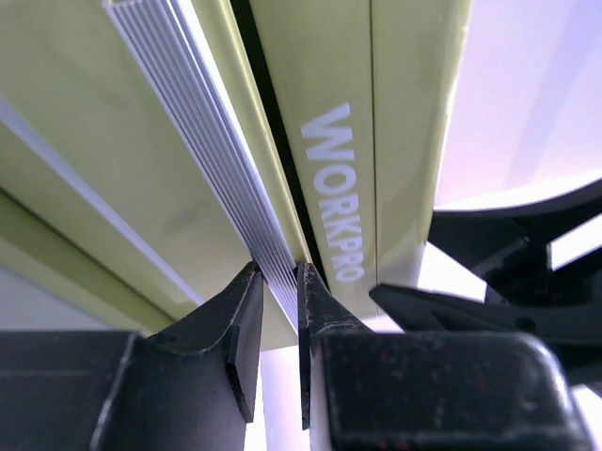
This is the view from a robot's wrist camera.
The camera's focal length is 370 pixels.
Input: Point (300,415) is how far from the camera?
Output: 599 millimeters
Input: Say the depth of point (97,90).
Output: 107 millimeters
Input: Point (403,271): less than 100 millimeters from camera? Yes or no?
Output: no
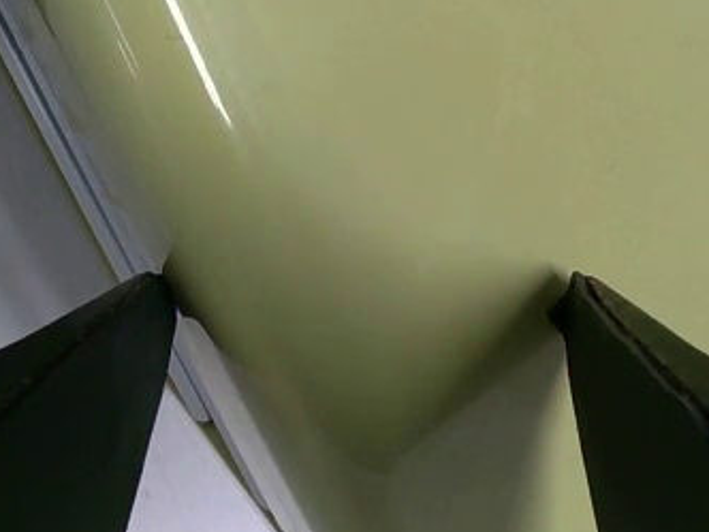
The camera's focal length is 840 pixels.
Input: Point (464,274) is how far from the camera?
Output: 137 millimeters
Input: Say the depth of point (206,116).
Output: 115 millimeters
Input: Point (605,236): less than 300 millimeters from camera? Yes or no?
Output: yes
